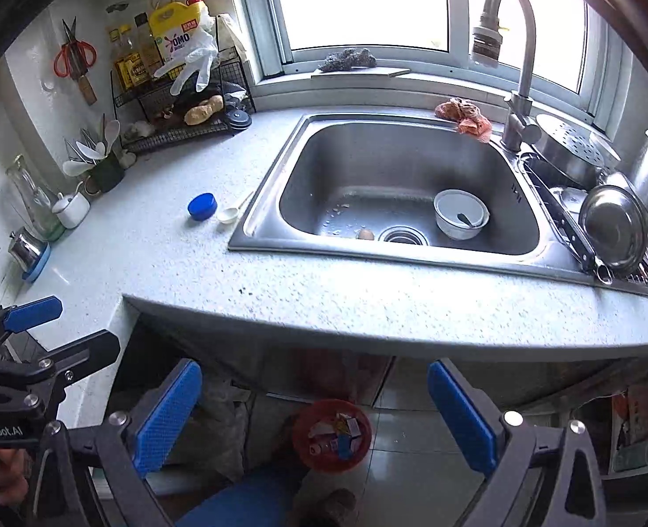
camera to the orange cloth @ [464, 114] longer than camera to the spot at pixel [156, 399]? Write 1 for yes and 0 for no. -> 1
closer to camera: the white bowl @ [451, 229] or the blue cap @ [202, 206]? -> the blue cap
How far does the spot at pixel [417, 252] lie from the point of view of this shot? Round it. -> approximately 27 cm
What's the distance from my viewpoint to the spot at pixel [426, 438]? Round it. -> approximately 73 cm
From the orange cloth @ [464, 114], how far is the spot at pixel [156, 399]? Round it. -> approximately 62 cm
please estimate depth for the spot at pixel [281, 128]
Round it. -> approximately 50 cm
